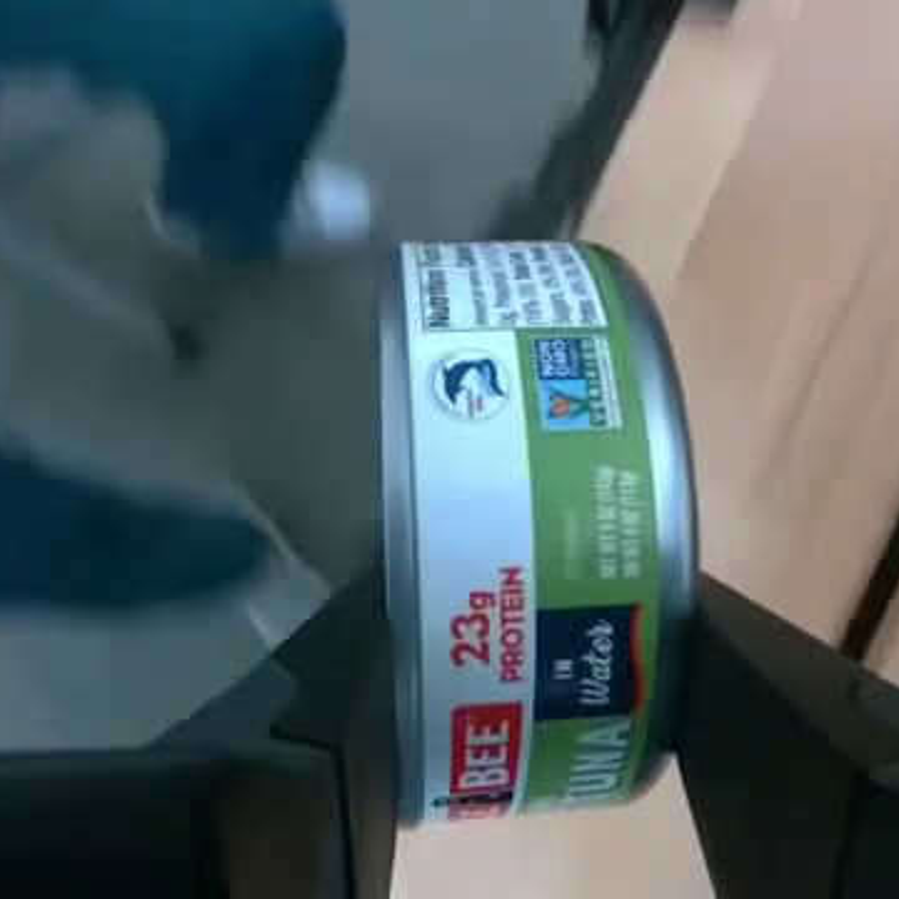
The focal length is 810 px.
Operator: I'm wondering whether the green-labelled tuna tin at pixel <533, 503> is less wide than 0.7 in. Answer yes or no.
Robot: No
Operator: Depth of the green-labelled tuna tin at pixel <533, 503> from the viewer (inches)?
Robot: Around 3.4 in
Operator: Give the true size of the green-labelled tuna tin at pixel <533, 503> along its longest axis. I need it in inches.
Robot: Around 2.7 in
